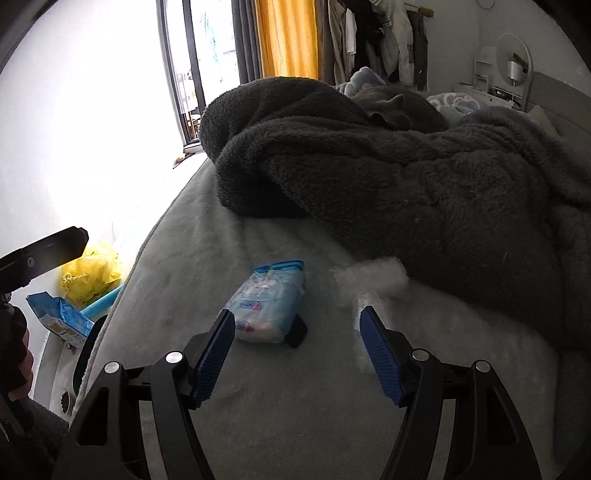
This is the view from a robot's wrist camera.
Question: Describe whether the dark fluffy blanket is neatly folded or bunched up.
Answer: The blanket is bunched up in a loose heap.

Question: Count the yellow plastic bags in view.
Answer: One yellow bag

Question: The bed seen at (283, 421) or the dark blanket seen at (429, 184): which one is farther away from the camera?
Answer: the dark blanket

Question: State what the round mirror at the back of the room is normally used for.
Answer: Looking at one's reflection

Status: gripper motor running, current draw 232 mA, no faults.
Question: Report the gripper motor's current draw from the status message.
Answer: 232 mA

